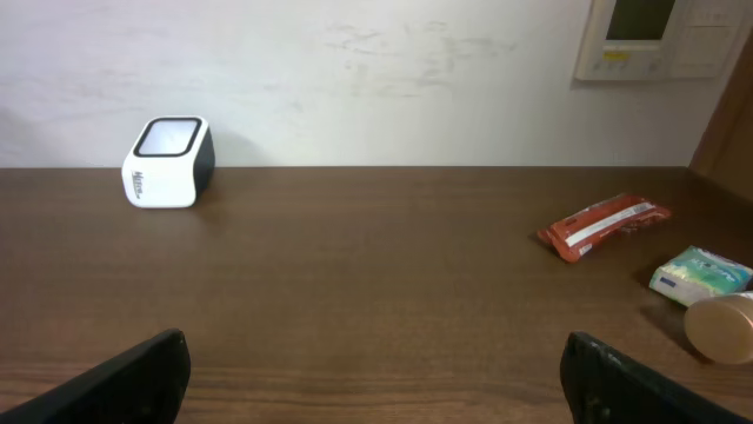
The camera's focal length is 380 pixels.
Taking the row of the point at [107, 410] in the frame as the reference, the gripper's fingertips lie above it.
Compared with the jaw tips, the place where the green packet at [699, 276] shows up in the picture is higher.
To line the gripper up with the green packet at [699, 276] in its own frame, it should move 0.292m right and 0.124m down.
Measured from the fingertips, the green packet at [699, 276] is 0.383m away.
